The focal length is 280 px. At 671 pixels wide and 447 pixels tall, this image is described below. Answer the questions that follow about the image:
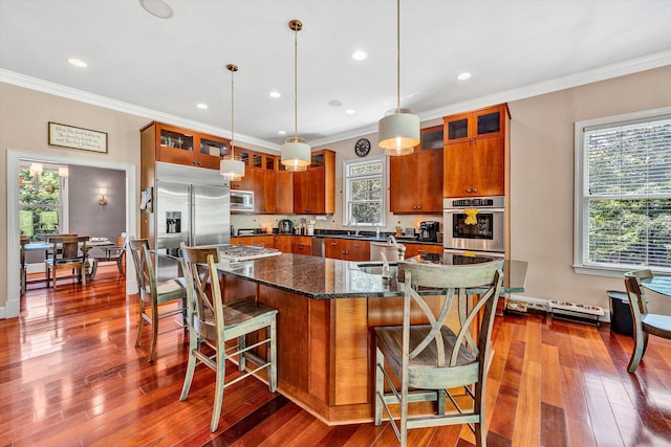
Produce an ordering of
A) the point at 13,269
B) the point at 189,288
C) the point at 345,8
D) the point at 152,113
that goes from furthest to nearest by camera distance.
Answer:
the point at 152,113
the point at 13,269
the point at 345,8
the point at 189,288

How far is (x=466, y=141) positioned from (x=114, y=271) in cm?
775

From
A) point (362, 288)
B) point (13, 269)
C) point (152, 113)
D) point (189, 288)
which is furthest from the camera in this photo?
point (152, 113)

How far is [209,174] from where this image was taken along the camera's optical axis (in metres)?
4.83

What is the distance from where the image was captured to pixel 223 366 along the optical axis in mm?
1725

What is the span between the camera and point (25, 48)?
287 cm

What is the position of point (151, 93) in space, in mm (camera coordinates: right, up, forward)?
(-2555, 1806, 3883)

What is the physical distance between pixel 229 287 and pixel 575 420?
2.61 metres

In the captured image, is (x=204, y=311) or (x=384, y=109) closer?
(x=204, y=311)

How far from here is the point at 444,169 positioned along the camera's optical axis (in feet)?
12.9

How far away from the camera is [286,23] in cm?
247

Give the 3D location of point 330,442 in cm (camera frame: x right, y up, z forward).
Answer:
(-3, -122, 156)

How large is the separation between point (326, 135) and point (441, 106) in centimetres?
235

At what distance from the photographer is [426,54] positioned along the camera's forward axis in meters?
2.92

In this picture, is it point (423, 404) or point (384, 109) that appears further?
point (384, 109)

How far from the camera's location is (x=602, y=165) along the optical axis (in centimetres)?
329

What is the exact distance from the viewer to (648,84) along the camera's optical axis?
3.03m

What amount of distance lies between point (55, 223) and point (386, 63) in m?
8.35

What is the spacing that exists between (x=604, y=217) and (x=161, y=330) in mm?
5205

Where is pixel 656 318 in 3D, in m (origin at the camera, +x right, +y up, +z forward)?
(2.60, -0.77, 2.26)

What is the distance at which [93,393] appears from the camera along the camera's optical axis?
1.99 metres

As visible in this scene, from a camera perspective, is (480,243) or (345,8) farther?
(480,243)

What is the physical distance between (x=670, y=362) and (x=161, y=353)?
175 inches
